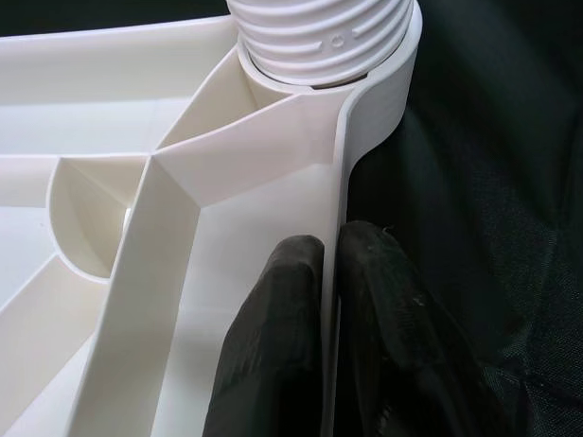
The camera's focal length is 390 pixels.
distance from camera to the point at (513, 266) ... 112 mm
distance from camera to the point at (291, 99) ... 109 mm
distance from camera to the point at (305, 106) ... 111 mm
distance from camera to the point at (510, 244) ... 115 mm
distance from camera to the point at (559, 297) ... 105 mm
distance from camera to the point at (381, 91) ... 109 mm
